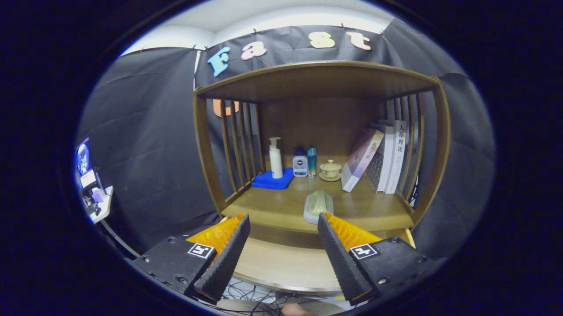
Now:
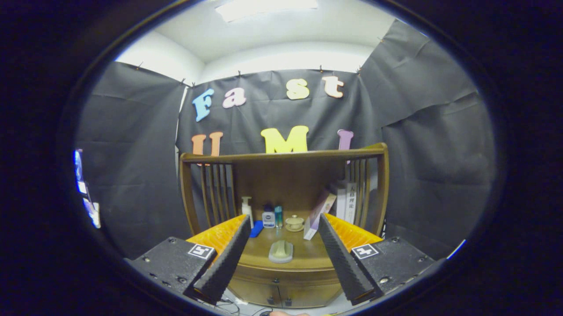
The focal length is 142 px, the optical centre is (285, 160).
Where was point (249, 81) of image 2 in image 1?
[267, 36]
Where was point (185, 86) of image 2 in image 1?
[197, 50]
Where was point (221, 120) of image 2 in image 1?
[241, 70]
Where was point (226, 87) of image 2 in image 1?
[242, 43]
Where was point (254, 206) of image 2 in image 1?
[283, 151]
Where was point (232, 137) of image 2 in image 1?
hidden
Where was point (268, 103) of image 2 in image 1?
[292, 51]
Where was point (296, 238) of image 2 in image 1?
[333, 189]
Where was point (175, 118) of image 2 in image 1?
[191, 78]
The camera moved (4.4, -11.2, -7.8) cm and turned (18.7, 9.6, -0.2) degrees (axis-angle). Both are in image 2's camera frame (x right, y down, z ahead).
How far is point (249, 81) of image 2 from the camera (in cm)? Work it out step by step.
Same point in image 1: (267, 36)
Lens distortion: too large to triangulate
Estimated depth ~ 115.6 cm
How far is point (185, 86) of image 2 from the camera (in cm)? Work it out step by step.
Same point in image 1: (197, 50)
Lens distortion: too large to triangulate
Estimated depth ~ 109.5 cm
